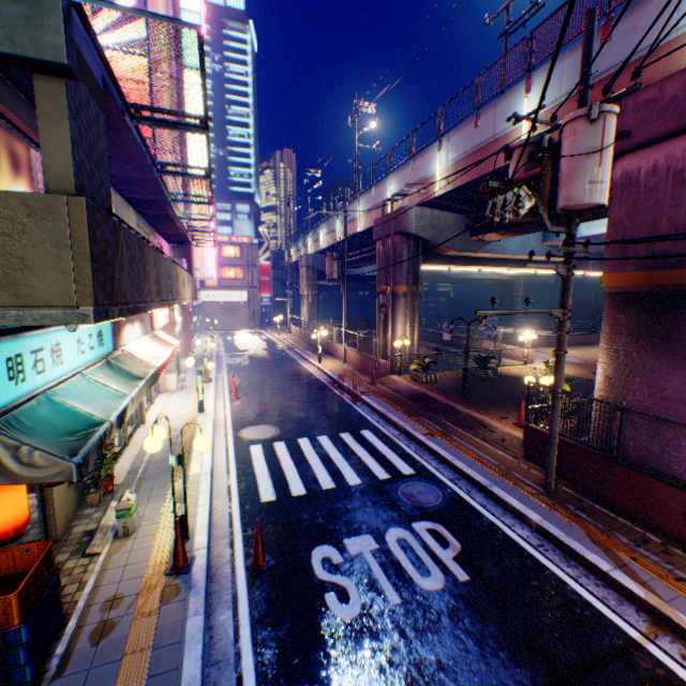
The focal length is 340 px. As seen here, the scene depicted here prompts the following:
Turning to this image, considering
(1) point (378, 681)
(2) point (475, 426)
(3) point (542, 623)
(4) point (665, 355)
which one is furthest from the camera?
(2) point (475, 426)

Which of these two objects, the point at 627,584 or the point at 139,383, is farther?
the point at 139,383

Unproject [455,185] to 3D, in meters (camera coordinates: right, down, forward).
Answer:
(5.03, -7.05, 15.39)

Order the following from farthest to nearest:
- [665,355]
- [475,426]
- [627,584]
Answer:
[475,426]
[665,355]
[627,584]

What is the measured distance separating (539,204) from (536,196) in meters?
0.17

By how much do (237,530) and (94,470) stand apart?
11.4ft

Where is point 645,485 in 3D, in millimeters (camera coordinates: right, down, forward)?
(5993, 2811, 6789)

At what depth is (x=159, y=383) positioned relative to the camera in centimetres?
1568

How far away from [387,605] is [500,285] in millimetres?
54017

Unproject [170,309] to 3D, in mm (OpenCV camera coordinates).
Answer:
(-7868, -1544, 15688)

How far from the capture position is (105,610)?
4.92 meters

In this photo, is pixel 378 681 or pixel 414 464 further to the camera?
pixel 414 464

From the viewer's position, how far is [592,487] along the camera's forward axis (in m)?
7.79

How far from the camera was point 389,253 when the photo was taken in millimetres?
19312

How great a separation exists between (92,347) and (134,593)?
4063mm

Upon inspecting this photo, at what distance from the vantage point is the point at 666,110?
24.5 feet

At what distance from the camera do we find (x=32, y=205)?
10.4ft

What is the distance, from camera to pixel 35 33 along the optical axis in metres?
2.97

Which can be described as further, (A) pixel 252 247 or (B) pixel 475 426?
(A) pixel 252 247

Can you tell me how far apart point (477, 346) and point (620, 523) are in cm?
2063

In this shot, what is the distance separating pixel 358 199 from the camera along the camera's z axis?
1011 inches

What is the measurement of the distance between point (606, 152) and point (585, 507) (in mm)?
7029

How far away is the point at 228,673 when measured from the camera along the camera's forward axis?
429cm
